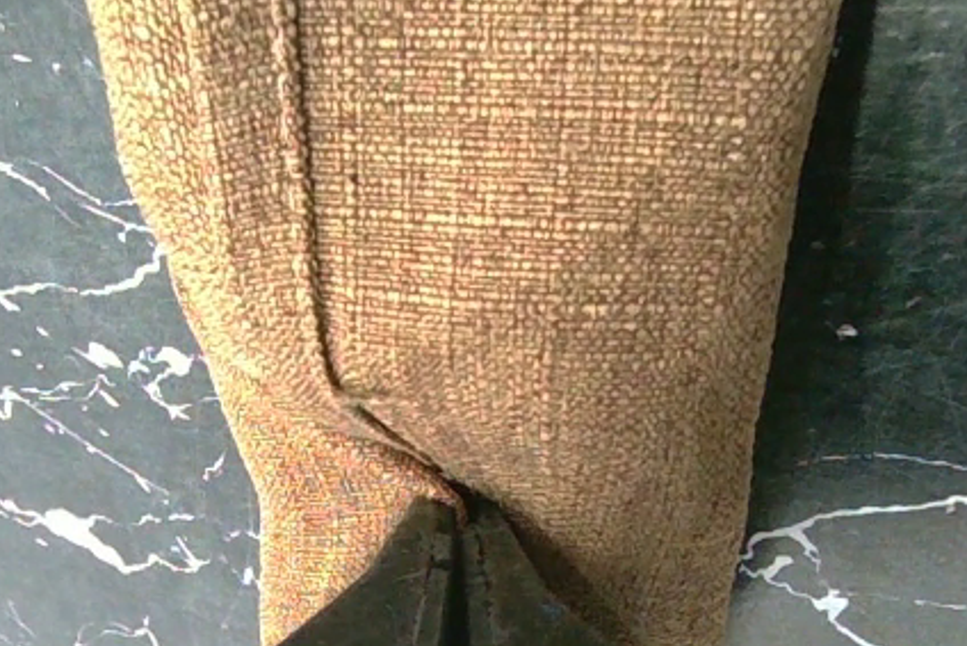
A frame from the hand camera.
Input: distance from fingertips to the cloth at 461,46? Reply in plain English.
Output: Around 77 mm, I'd say.
